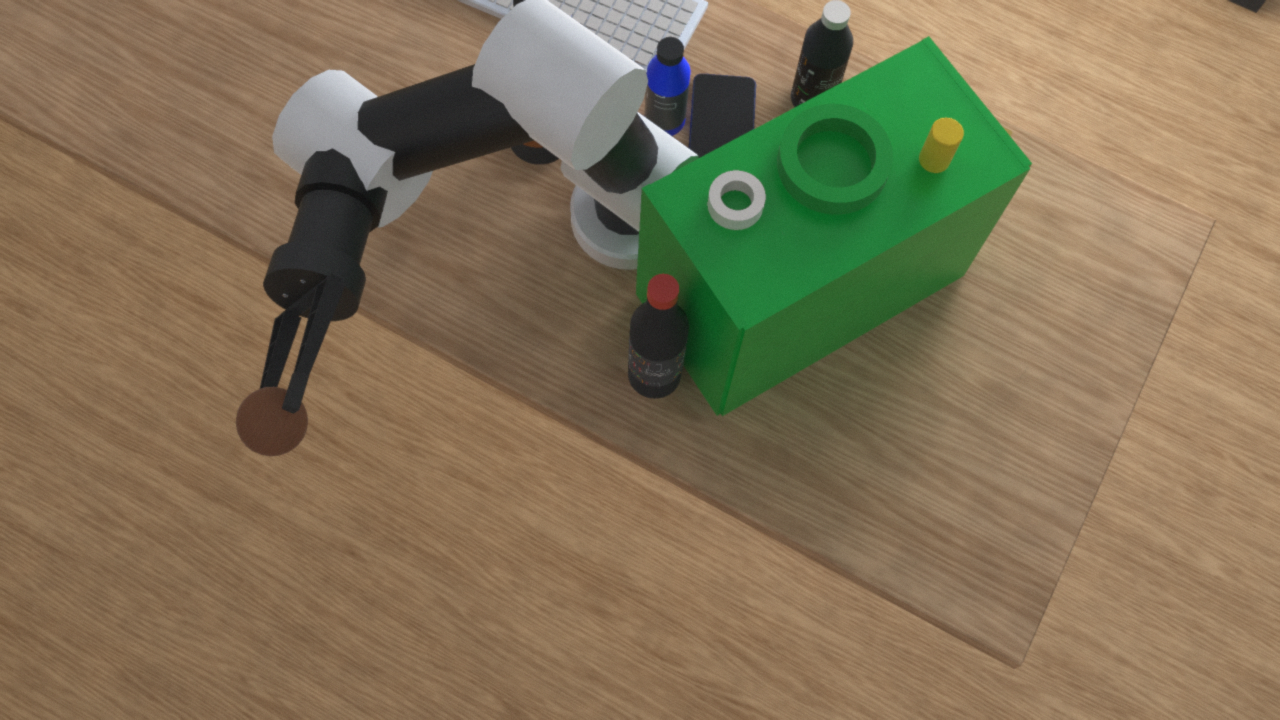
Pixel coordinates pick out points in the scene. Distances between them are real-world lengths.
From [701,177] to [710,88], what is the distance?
354 millimetres

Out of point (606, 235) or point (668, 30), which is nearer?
point (606, 235)

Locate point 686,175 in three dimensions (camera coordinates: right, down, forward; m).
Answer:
(0.045, -0.178, 1.237)

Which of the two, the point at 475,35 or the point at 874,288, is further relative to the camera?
the point at 475,35

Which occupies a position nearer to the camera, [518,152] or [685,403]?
[685,403]

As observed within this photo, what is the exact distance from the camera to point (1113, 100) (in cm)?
242.1

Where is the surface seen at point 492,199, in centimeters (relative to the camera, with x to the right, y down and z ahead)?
(-17.3, -18.8, 150.2)

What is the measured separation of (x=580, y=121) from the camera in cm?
103.7

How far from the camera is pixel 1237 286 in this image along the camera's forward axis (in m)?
2.286

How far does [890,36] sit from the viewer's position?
2460 mm

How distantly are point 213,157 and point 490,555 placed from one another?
83.5 cm

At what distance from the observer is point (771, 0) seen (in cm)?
248.3

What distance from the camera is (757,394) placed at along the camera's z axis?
1416mm

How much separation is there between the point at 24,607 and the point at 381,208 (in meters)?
1.263

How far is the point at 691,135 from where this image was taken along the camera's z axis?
153.0 centimetres

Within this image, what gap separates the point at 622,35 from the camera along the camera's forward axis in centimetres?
156.8

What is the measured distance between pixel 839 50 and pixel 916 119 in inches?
8.18
